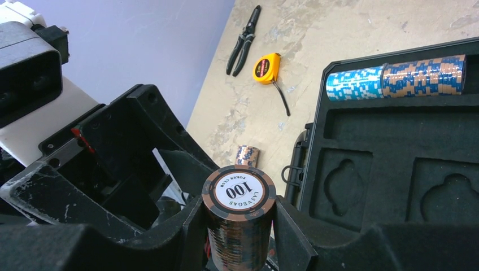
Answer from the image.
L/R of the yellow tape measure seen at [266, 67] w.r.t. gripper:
right
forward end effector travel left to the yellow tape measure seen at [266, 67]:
37.1 centimetres
